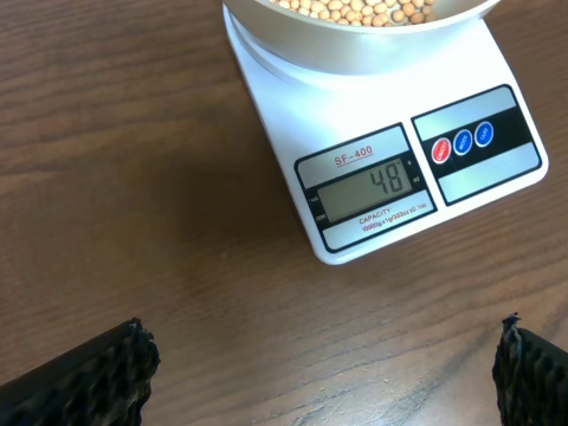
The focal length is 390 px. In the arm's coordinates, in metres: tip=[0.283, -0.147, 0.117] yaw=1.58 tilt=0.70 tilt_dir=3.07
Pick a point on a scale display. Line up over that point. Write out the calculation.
Scale display: pixel (375, 185)
Where the gripper would land: (309, 325)
Error right in the picture ≈ 0.034 m
Error up in the picture ≈ 0.078 m
Picture right, in the arm's axes = (cos(yaw), sin(yaw)) = (cos(1.58), sin(1.58)) = (-0.009, 1.000)
Picture up, in the arm's axes = (-sin(yaw), cos(yaw)) = (-1.000, -0.009)
Move = error right * picture right + error up * picture up = 0.034 * (-0.009, 1.000) + 0.078 * (-1.000, -0.009) = (-0.078, 0.033) m
Goal = tip + move = (0.283, -0.147) + (-0.078, 0.033) = (0.205, -0.114) m
Length of the move = sqrt((-0.078)^2 + 0.033^2) = 0.085 m
Lined up before the move (within 0.02 m)? 0.085 >= 0.02, so no
